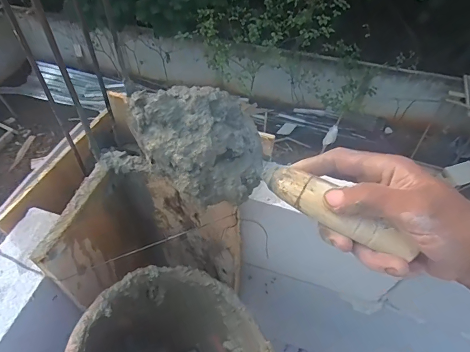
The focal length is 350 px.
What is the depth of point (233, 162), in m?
0.276
